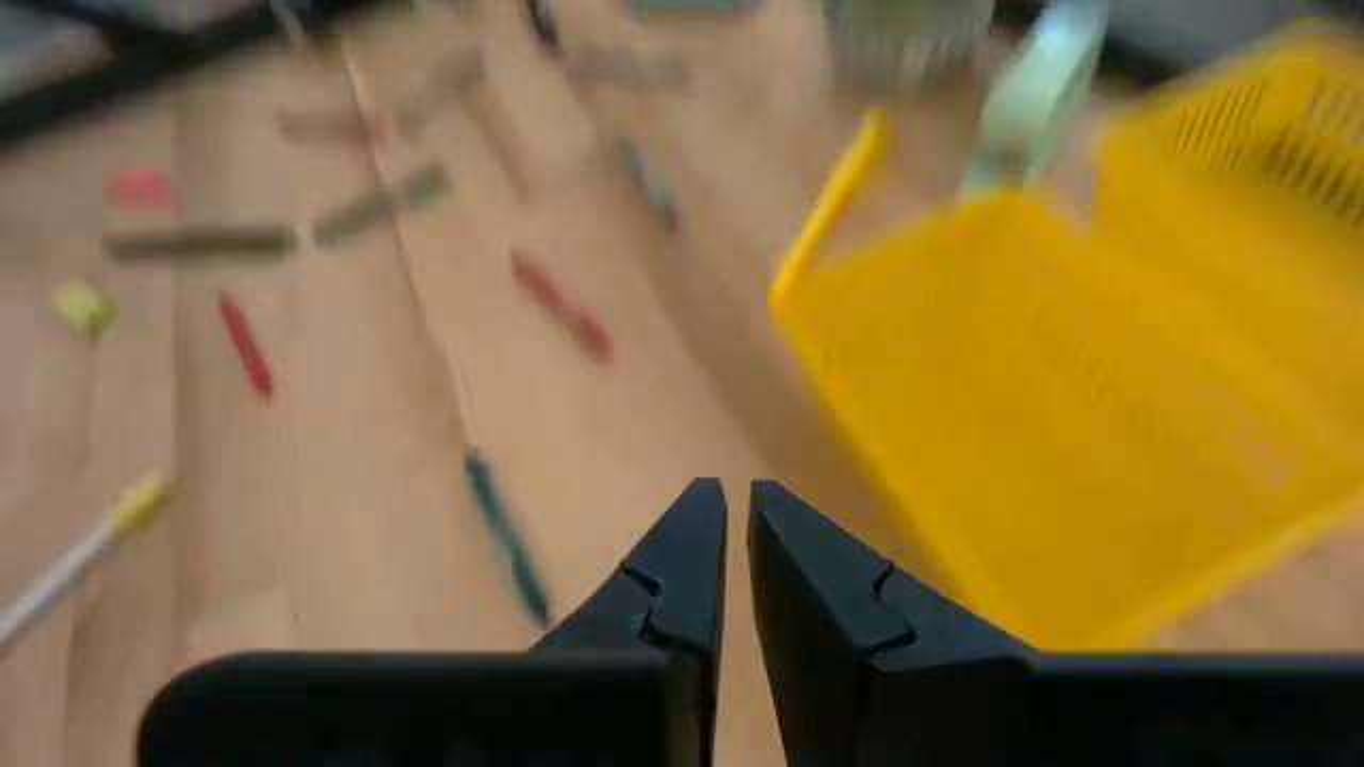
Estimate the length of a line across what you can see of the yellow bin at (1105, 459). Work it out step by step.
True size ≈ 20.9 cm
Edges: (785, 262), (1264, 561)
Size in the image = √((1264 − 785)² + (561 − 262)²) = 565 px
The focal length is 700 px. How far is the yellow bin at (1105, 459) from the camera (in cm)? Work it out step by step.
Distance = focal length × true size / size in the image = 700 × 20.9 / 565 = 25.9 cm
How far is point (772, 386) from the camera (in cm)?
30.2
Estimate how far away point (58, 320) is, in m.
0.416
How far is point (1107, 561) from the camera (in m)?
0.235
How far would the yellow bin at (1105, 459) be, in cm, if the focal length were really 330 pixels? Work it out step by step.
Distance = focal length × true size / size in the image = 330 × 20.9 / 565 = 12.2 cm
